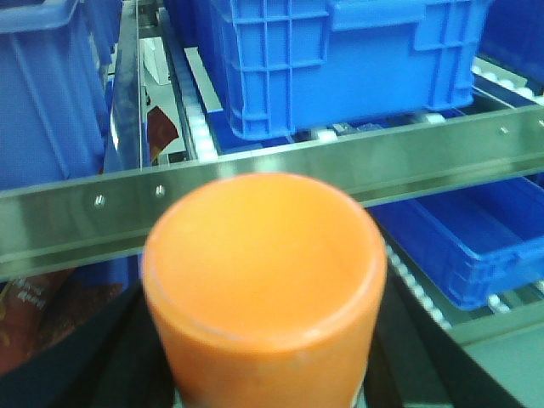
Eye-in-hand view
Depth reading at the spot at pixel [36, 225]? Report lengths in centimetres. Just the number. 40.4
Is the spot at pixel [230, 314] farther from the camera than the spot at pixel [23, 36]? no
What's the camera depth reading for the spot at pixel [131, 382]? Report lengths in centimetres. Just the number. 7.8
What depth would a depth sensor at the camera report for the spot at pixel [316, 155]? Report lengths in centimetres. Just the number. 47.0
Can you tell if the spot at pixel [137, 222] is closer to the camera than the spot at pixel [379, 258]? no
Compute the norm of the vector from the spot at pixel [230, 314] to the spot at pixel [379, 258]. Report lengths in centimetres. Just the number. 3.0
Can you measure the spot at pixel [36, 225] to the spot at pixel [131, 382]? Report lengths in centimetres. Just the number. 37.7
